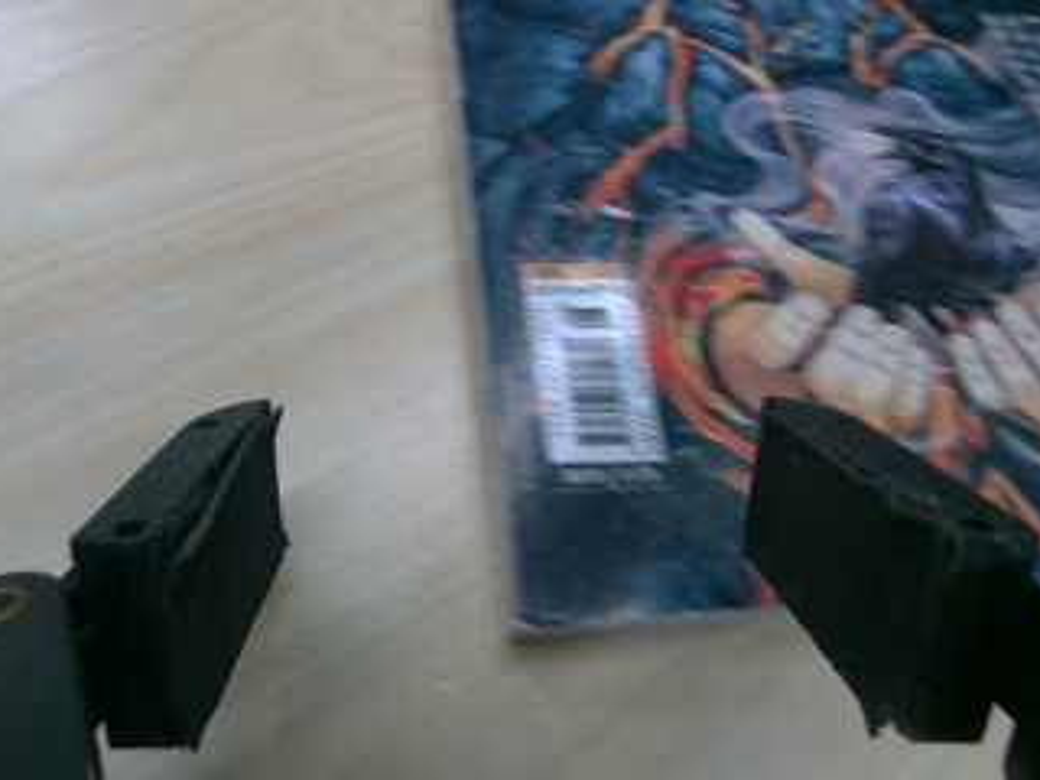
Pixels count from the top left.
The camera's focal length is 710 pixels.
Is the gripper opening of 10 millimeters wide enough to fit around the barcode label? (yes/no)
no

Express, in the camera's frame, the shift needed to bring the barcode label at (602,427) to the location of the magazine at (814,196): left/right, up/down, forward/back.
right by 50 millimeters / up by 49 millimeters / forward by 23 millimeters

